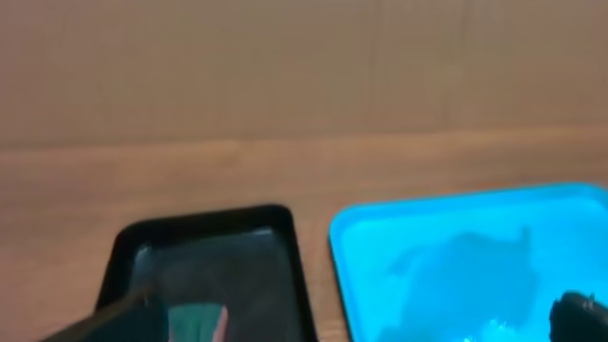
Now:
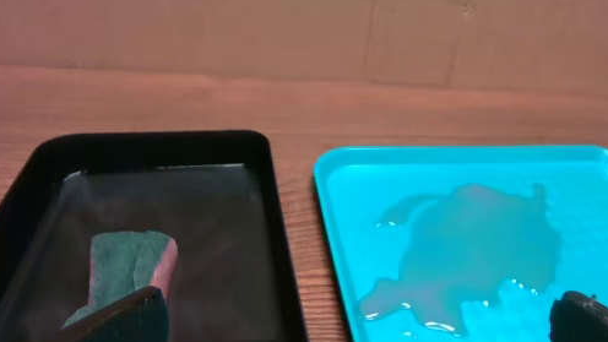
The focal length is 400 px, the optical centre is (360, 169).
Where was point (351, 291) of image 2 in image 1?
[362, 339]
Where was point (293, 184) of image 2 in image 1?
[313, 243]
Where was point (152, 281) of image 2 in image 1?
out of view
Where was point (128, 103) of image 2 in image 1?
[173, 175]
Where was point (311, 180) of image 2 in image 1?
[328, 240]
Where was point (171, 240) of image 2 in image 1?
[223, 308]
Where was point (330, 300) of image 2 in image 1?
out of view
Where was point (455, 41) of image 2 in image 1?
[450, 89]
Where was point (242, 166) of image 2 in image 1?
[270, 229]
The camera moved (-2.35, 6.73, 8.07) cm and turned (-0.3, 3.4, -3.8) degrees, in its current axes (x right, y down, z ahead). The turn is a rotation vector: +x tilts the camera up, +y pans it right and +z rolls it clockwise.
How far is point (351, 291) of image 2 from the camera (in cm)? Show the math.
Match in image 1: (362, 339)
Lens distortion: small
With the camera's turn undone = (362, 339) rotated by (0.3, -3.4, 3.8) degrees = (327, 336)
Shift in y = 336 - 291 = 45 px
Pixels from centre = 336 - 169 = 167 px
Depth = (focal length × move down - pixels from centre × move ahead) / shift = (400 × 6.73 - 167 × 8.07) / 45 = (2692 - 1347.69) / 45 = 1344.31 / 45 = 29.9 cm
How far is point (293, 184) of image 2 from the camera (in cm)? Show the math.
Match in image 1: (313, 243)
Lens distortion: small
With the camera's turn undone = (313, 243) rotated by (0.3, -3.4, 3.8) degrees = (284, 237)
Shift in y = 237 - 184 = 53 px
Pixels from centre = 237 - 169 = 68 px
Depth = (focal length × move down - pixels from centre × move ahead) / shift = (400 × 6.73 - 68 × 8.07) / 53 = (2692 - 548.76) / 53 = 2143.24 / 53 = 40.4 cm
